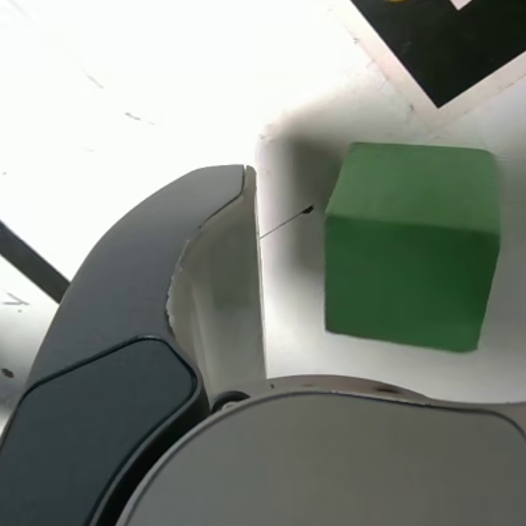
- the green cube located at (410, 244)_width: 1.5 inches
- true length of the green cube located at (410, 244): 2.1 inches
